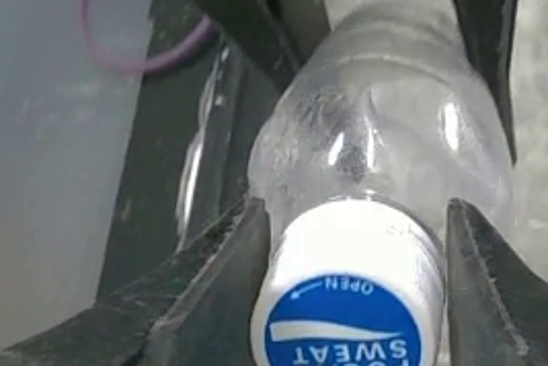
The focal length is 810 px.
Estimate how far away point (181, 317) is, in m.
0.090
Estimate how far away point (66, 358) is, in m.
0.078
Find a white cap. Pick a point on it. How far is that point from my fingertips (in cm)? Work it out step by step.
Where the fingertips would meet: pixel (356, 224), depth ~ 14.9 cm
White cap: pixel (354, 301), depth ~ 12.3 cm
Forward = object depth - fingertip depth = 12.3 - 14.9 = -2.6 cm
Right of the fingertips ~ 0.1 cm
Down from the fingertips ~ 0.9 cm
Straight-line distance = sqrt(forward**2 + right**2 + down**2) = sqrt((-2.6)**2 + 0.1**2 + 0.9**2) = 2.8 cm
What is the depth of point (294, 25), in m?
0.227
